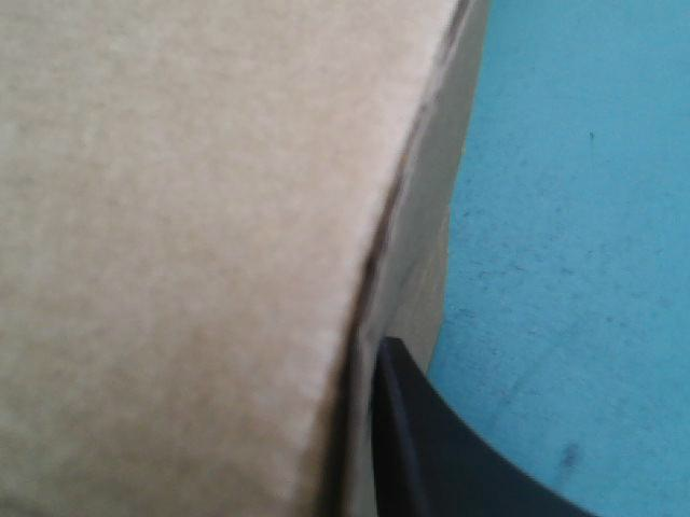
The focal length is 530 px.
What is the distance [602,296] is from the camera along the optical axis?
22.8 cm

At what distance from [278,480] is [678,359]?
20.7 centimetres

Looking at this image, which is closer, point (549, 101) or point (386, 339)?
point (386, 339)

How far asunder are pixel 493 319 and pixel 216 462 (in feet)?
0.594

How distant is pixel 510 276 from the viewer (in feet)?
0.777

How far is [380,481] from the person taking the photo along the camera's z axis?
98 mm

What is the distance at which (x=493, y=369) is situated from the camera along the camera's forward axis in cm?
22.6

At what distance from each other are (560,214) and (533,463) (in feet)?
0.349

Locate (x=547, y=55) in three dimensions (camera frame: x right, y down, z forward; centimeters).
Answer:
(10.2, -8.9, 26.8)

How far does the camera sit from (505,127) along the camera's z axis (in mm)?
260

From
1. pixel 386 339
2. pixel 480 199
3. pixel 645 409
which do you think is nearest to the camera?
pixel 386 339

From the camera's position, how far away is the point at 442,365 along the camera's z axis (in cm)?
22.9

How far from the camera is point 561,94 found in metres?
0.260

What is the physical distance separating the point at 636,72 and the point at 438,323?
0.156 m

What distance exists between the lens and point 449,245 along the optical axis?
0.245 metres

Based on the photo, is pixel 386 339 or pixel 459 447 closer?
pixel 459 447

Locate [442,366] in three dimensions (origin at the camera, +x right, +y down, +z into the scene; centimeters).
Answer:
(4.2, 5.7, 22.9)

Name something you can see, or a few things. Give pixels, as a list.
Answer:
- box (193, 269)
- cover (194, 215)
